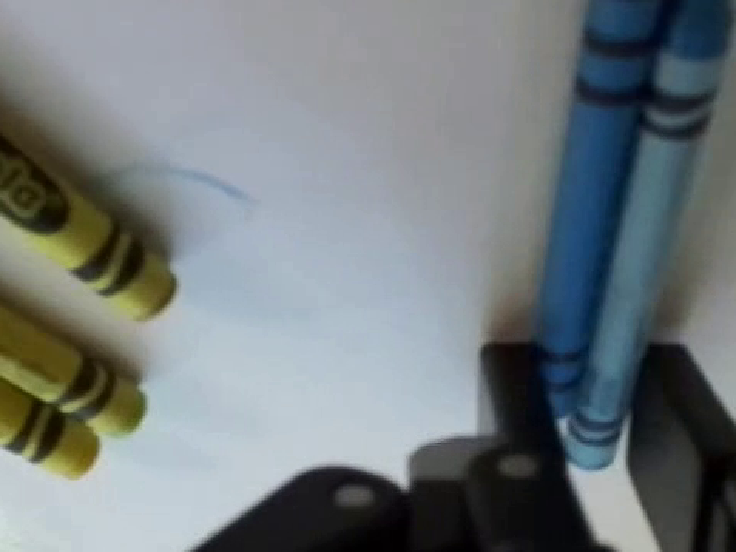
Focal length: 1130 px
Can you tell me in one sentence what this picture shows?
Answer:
A black gripper is around two blue crayons on a pale surface, with three yellow crayons lying off to the left.
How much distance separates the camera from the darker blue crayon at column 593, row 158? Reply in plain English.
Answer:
Roughly 133mm from the viewpoint.
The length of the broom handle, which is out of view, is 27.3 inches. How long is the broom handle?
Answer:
27.3 inches
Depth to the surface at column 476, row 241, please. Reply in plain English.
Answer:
About 153mm from the camera.
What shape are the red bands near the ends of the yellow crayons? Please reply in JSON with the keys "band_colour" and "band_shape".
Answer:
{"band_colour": "black or dark, not red", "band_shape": "curved stripes, some of them wavy or oval-looking, running around the crayon"}
